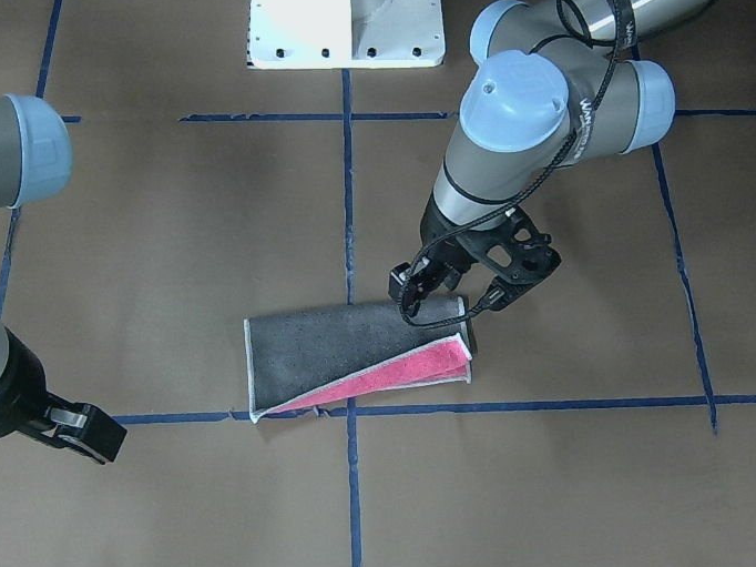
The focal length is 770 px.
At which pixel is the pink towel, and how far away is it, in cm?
(302, 358), 85.0 cm
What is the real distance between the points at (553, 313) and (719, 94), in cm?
42.0
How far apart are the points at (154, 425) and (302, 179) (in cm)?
34.9
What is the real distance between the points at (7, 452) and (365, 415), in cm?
37.6
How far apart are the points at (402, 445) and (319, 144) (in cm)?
40.3
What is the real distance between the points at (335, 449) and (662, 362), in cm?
38.6
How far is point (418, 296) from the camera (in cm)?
80.5
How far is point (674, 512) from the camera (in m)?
0.81
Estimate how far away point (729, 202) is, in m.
0.97
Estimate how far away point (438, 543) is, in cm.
78.6
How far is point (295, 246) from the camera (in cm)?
92.1
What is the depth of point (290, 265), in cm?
90.3
